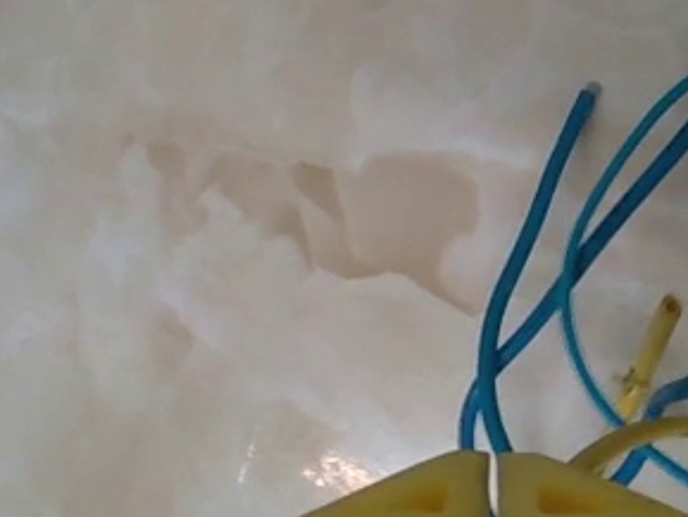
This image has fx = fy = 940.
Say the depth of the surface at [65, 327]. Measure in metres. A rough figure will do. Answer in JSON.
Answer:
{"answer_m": 0.22}
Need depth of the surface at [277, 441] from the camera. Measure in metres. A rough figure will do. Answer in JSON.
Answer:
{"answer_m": 0.20}
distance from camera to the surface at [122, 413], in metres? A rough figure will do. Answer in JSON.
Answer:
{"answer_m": 0.22}
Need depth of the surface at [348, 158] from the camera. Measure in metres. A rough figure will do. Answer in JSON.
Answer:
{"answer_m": 0.18}
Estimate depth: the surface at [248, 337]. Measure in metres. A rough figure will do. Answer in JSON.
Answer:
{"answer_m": 0.20}
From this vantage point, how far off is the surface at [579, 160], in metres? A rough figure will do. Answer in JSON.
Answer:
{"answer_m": 0.16}
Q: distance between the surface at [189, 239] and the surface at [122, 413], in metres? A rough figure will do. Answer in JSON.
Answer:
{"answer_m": 0.04}
